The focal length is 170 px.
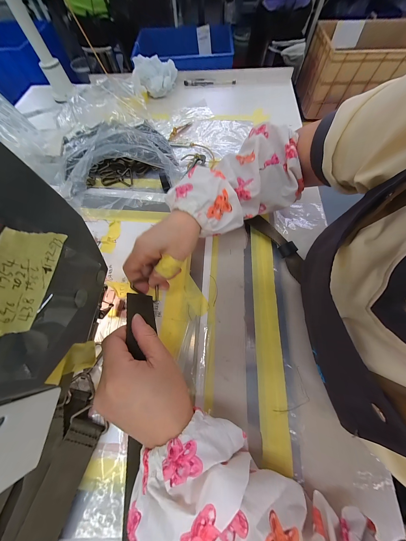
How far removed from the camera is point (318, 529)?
0.133 meters

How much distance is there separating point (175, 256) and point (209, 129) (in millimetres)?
407

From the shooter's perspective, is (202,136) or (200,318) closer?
(200,318)

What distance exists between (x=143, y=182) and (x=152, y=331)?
1.010ft

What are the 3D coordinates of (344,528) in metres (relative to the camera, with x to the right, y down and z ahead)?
(0.119, 0.217, 0.147)

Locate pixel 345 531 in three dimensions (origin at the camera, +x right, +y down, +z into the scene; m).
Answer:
(0.118, 0.216, 0.144)

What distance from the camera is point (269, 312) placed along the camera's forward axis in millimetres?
256

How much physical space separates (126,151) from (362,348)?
446 millimetres

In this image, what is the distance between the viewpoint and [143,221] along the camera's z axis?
1.049 ft

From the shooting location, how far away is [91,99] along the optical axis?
0.367m

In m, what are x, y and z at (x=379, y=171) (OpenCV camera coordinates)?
(0.166, -0.093, 0.164)

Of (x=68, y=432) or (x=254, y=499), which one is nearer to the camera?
(x=254, y=499)

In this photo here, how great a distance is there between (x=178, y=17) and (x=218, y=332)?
2775mm

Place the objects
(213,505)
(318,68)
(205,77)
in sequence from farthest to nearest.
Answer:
(318,68) → (205,77) → (213,505)

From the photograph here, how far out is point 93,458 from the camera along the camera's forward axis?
0.199 m

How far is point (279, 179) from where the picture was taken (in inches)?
9.43

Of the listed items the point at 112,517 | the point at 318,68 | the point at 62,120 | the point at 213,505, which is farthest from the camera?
the point at 318,68

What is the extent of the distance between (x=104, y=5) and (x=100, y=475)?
256.3cm

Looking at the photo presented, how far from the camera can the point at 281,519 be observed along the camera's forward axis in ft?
0.444

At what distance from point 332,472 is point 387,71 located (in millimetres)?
2643

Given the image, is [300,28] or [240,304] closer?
[240,304]

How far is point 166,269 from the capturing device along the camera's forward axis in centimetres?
19.9

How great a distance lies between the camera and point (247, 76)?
0.501 meters
